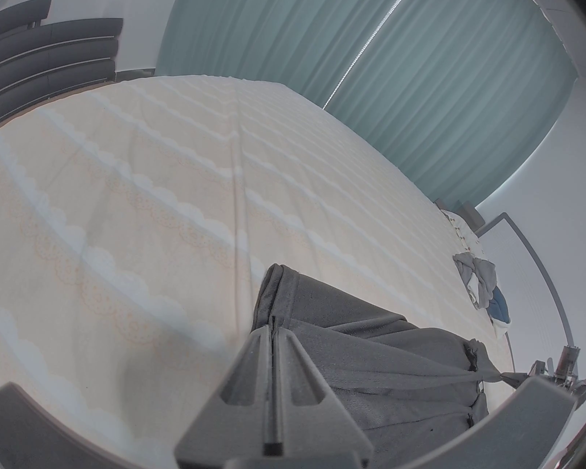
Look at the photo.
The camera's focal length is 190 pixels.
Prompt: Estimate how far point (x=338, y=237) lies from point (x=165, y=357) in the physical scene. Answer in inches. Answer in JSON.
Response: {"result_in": 8.8}

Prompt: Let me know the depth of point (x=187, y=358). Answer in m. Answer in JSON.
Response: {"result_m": 0.087}

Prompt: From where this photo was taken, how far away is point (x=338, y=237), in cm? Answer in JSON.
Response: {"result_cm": 24.9}

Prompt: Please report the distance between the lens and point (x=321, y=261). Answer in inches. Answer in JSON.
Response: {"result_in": 8.0}

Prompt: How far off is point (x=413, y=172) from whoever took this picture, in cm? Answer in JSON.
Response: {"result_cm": 143.9}

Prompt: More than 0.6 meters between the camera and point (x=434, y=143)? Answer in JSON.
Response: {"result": true}

